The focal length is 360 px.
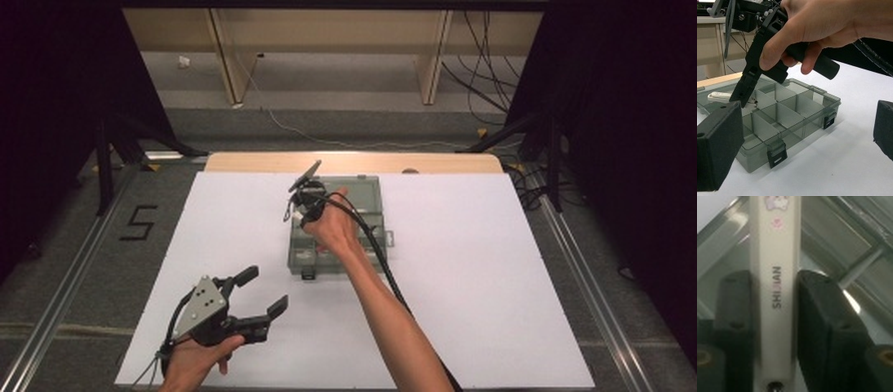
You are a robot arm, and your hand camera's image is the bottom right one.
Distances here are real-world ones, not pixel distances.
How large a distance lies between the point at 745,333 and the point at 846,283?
101 mm

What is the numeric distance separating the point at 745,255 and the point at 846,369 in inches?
4.04

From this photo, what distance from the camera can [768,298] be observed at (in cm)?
8.9

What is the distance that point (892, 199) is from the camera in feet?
0.571

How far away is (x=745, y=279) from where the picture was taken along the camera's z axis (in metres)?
0.093

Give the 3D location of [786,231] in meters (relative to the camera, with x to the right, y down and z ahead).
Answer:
(-0.002, -0.015, 0.087)

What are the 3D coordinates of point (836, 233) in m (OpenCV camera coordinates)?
(0.019, -0.029, 0.172)

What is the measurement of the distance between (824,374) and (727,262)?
0.332 feet

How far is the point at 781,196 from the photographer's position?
8.6 cm

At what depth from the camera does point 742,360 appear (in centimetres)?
7.5

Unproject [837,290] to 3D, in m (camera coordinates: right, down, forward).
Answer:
(0.010, -0.001, 0.091)

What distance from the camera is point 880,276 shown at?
0.564ft

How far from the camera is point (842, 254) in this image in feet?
0.563

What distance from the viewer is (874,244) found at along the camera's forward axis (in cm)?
17.3

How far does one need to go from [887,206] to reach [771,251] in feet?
0.340

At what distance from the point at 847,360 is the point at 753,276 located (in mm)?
30

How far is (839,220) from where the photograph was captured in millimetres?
173
